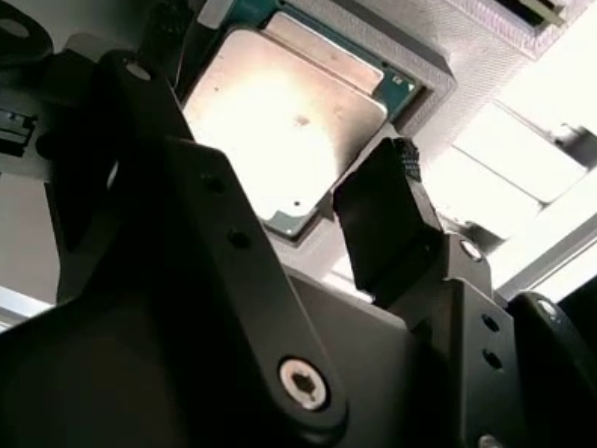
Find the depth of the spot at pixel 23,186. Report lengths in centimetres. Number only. 16.5
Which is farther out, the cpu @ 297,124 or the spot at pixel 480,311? cpu @ 297,124
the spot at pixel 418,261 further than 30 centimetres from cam no
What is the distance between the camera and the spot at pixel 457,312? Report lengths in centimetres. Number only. 10.5
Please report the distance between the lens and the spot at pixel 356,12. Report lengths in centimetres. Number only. 13.3
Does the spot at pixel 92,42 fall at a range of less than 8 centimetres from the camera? no
